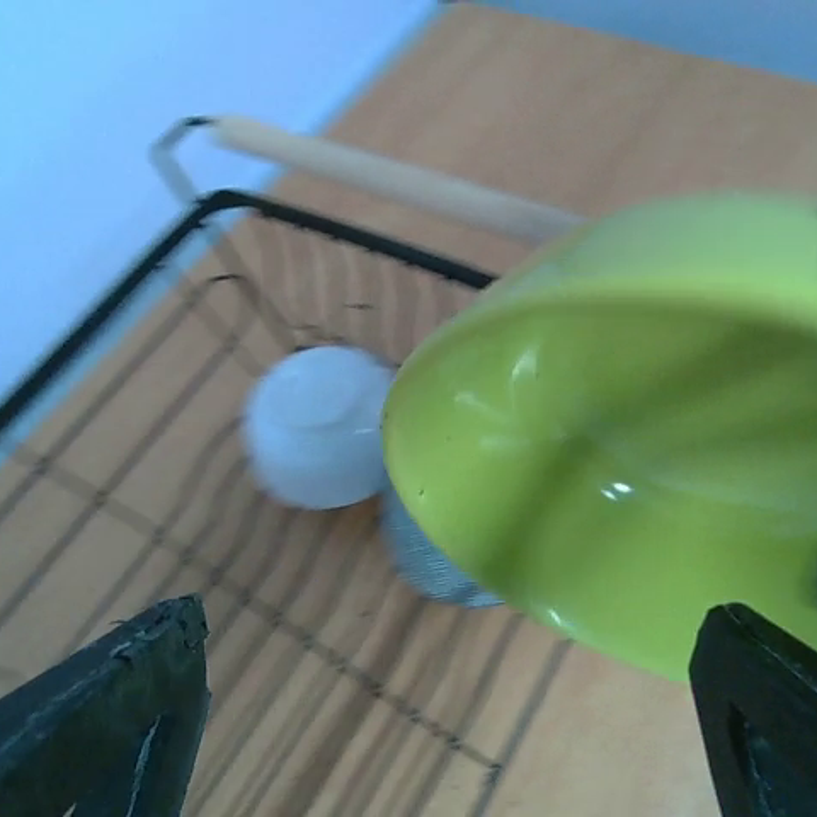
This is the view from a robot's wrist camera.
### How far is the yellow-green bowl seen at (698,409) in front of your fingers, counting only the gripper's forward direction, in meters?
0.055 m

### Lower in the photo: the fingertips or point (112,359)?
the fingertips

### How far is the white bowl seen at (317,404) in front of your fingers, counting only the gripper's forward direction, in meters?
0.292 m

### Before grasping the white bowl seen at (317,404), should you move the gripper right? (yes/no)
no

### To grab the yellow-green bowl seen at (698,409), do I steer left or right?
right

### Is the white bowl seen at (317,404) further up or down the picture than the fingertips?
up

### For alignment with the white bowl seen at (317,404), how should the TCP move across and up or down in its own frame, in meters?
0.083 m to the left, then 0.105 m down

